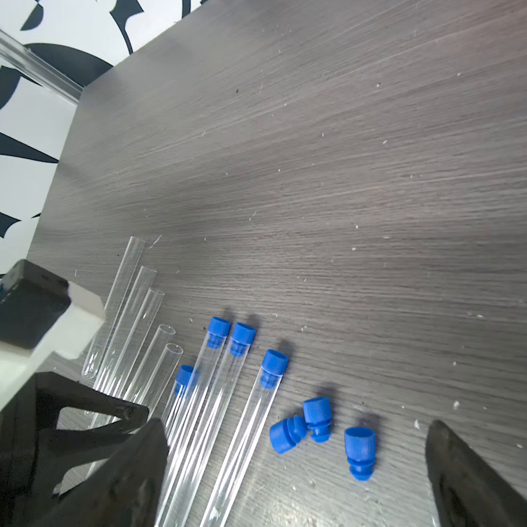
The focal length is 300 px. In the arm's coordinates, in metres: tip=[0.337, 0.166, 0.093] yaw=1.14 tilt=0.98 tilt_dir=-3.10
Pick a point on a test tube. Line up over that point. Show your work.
Test tube: pixel (273, 367)
Where the gripper would land: (392, 415)
Error right in the picture ≈ -0.070 m
Error up in the picture ≈ 0.024 m
Picture right, in the arm's axes = (cos(yaw), sin(yaw)) = (cos(1.14), sin(1.14)) = (0.418, 0.909)
Picture up, in the arm's axes = (-sin(yaw), cos(yaw)) = (-0.909, 0.418)
Move = error right · picture right + error up · picture up = -0.070 · (0.418, 0.909) + 0.024 · (-0.909, 0.418) = (-0.051, -0.054) m
New position = tip + move = (0.337, 0.166) + (-0.051, -0.054) = (0.286, 0.112) m
Length of the move = √((-0.051)² + (-0.054)²) = 0.074 m
Already lined up (within 0.02 m)? 0.074 ≥ 0.02, so no
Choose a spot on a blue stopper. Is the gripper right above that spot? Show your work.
Blue stopper: pixel (359, 439)
Where the gripper would land: (392, 415)
Error right in the picture ≈ -0.013 m
Error up in the picture ≈ -0.010 m
Picture right, in the arm's axes = (cos(yaw), sin(yaw)) = (cos(1.14), sin(1.14)) = (0.418, 0.909)
Picture up, in the arm's axes = (-sin(yaw), cos(yaw)) = (-0.909, 0.418)
Move = error right · picture right + error up · picture up = -0.013 · (0.418, 0.909) + (-0.010) · (-0.909, 0.418) = (0.004, -0.016) m
New position = tip + move = (0.337, 0.166) + (0.004, -0.016) = (0.341, 0.150) m
Length of the move = √(0.004² + (-0.016)²) = 0.016 m
Lined up (within 0.02 m)? 0.016 < 0.02, so yes
